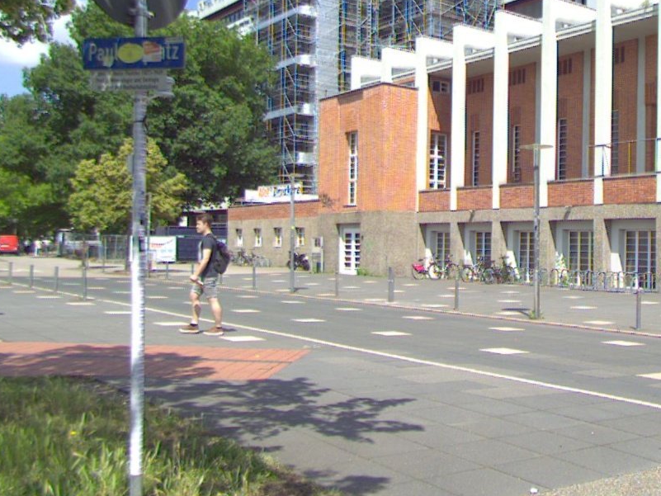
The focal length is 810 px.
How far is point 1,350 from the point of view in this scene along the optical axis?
10544mm

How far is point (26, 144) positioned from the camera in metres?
70.1

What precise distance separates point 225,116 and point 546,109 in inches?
1382

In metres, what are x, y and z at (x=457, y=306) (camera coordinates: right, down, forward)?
(3.17, 1.40, 19.94)

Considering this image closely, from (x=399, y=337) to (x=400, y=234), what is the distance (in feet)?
89.1

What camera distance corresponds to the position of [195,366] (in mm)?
9197

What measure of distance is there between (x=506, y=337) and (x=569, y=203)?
19569 mm

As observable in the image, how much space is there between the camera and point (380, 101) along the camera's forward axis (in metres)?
39.1

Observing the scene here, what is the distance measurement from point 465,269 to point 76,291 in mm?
16698

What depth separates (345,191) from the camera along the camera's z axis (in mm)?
42355

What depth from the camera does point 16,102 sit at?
6851 cm

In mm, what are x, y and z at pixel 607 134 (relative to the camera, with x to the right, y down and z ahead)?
(11836, -4693, 33348)

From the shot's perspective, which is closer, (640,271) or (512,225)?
(640,271)

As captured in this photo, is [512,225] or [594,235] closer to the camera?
[594,235]

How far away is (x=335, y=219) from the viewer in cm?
4283

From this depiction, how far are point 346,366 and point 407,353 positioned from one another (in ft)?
4.97

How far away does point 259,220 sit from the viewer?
56292mm

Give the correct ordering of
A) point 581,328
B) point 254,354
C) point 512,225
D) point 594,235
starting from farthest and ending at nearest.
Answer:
1. point 512,225
2. point 594,235
3. point 581,328
4. point 254,354

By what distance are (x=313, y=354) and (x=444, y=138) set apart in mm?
32358

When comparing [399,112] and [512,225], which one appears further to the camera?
[399,112]

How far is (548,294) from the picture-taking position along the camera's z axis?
77.6 feet

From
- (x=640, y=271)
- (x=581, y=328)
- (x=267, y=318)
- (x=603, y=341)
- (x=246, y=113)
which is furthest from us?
(x=246, y=113)

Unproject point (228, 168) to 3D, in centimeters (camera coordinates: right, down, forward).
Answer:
(-775, -604, 6657)
